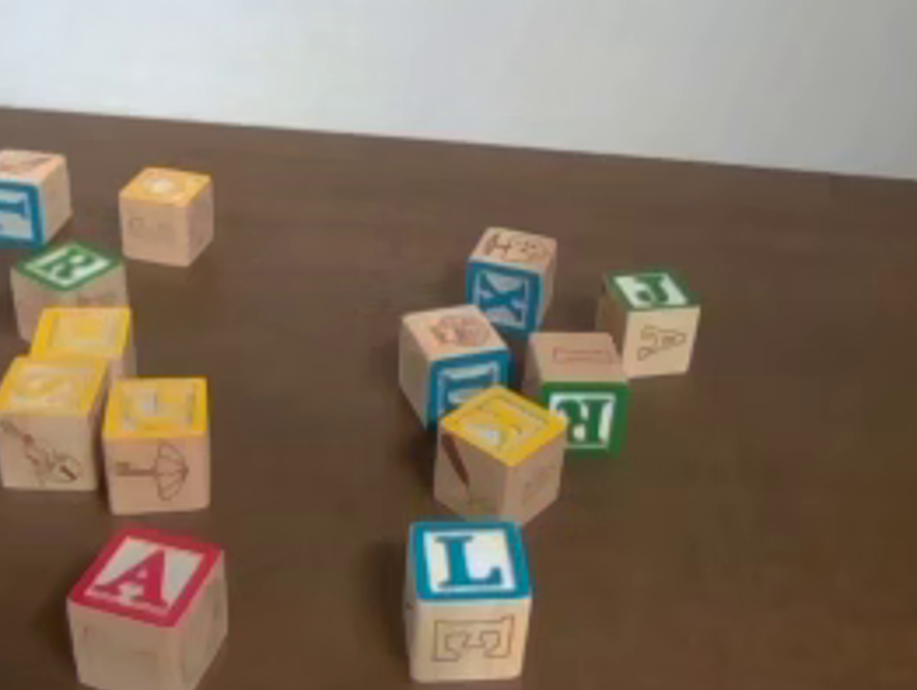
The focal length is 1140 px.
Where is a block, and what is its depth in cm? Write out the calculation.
Location: (152, 614)
Edge pixels: (73, 595), (222, 634)
Apparent span = sqrt((222 - 73)^2 + (634 - 595)^2) = 154 px
Real span ≈ 4.0 cm
Depth = focal length * real span / apparent span = 1140 * 4.0 / 154 = 29.6 cm
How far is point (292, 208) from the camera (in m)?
0.55
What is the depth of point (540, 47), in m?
0.61
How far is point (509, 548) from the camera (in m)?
0.31
